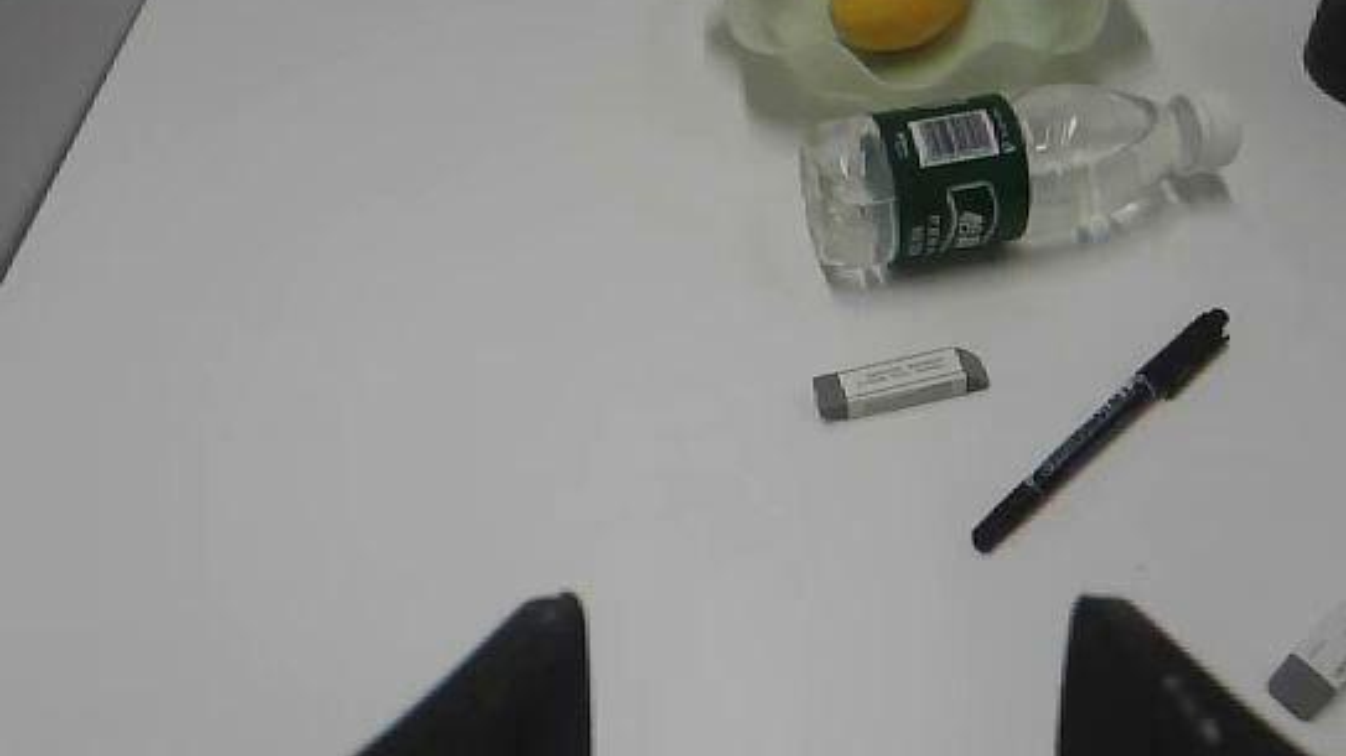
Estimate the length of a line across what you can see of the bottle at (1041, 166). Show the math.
Real size ≈ 17.4 cm
Edges: (806, 197), (1238, 141)
Apparent size = √((1238 − 806)² + (197 − 141)²) = 436 px
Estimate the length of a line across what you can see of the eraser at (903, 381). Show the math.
Real size ≈ 6.5 cm
Edges: (815, 401), (983, 364)
Apparent size = √((983 − 815)² + (401 − 364)²) = 172 px
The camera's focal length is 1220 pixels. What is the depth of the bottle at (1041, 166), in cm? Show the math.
Distance from the camera = focal length × real size / apparent size = 1220 × 17.4 / 436 = 48.7 cm
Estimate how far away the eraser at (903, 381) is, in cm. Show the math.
Distance from the camera = focal length × real size / apparent size = 1220 × 6.5 / 172 = 46.1 cm
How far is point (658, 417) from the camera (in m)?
0.447
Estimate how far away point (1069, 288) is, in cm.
48.3
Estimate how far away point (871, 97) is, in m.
0.547
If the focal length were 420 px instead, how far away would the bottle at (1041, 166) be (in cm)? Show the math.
Distance from the camera = focal length × real size / apparent size = 420 × 17.4 / 436 = 16.8 cm
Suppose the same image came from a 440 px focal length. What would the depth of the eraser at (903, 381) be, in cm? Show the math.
Distance from the camera = focal length × real size / apparent size = 440 × 6.5 / 172 = 16.6 cm
